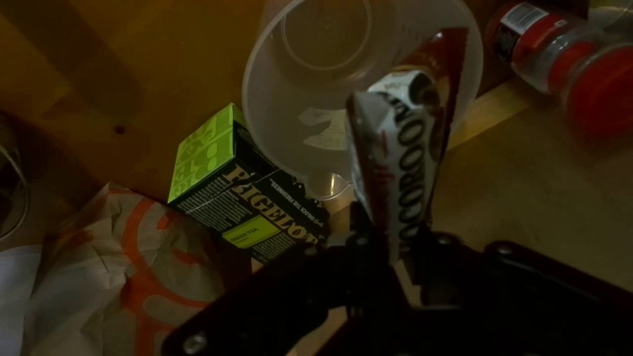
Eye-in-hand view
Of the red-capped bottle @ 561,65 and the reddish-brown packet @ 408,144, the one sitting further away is the red-capped bottle.
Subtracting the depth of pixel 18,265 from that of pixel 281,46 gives -0.074 meters.
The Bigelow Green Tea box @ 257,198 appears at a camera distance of 0.285 meters.
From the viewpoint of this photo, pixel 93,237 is 0.319 meters away.
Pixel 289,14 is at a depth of 0.286 meters.
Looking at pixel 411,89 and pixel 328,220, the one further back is pixel 328,220.
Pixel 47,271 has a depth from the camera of 0.310 meters.
